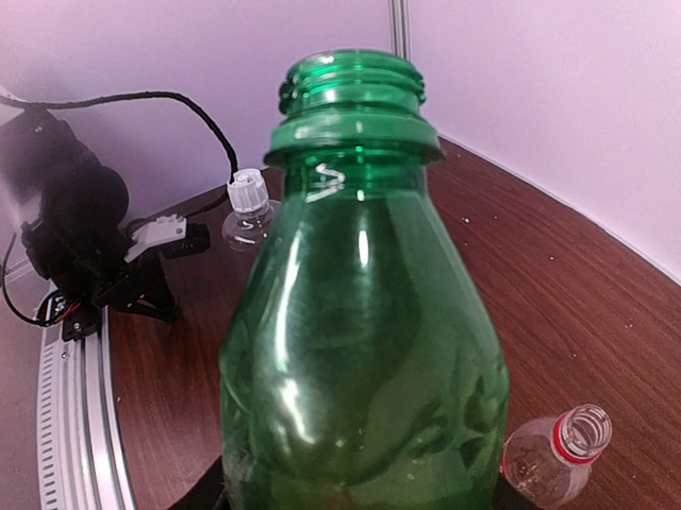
1. From the camera's point of view, which way should the gripper move to reach the white cap @ (247, 191), right or left?
Left.
2. Which direction should the green bottle @ (365, 383) be pushed, away from the camera or toward the camera, so it ends up the same distance from the lens as the white cap @ (247, 191)?
Away from the camera.
3. Is it accurate to tell a viewer of this photo that the white cap @ (247, 191) sits on the right side of the green bottle @ (365, 383)?
No.
4. If they were matching objects, which would take up more pixels in this wrist-camera shot, the white cap @ (247, 191) or the green bottle @ (365, 383)?
The green bottle.
